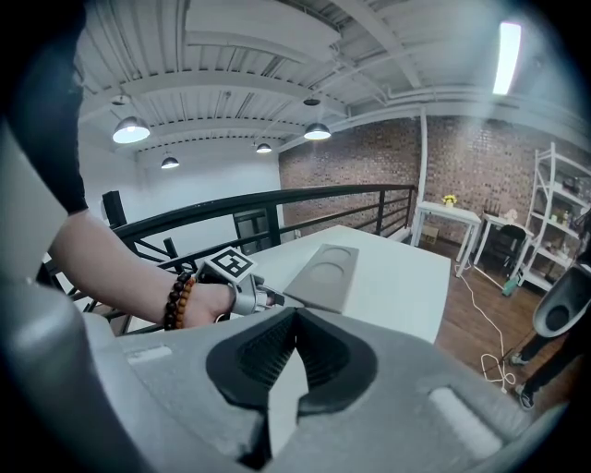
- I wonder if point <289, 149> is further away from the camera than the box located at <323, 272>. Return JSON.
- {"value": true}
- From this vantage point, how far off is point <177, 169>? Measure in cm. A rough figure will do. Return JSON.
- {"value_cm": 338}
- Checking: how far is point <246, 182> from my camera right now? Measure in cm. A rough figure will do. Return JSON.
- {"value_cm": 484}
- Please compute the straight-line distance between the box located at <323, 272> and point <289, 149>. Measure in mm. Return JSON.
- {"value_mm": 5765}
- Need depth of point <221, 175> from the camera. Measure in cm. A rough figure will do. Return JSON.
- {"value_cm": 425}
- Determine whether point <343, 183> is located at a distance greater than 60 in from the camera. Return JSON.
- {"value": true}
